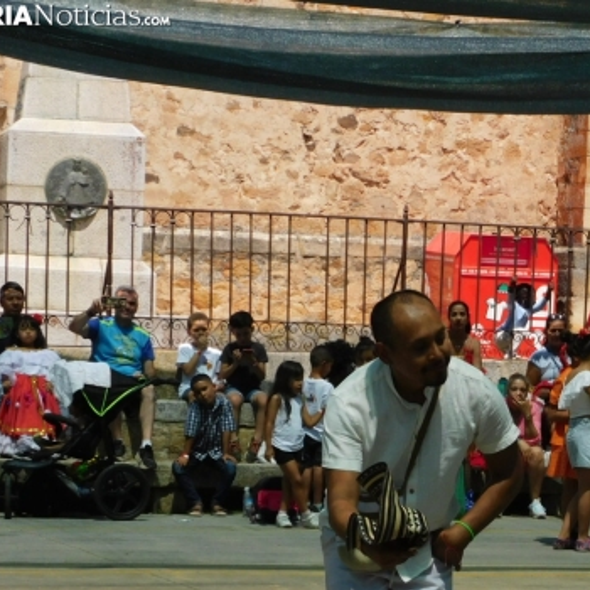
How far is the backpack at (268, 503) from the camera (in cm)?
1634.4
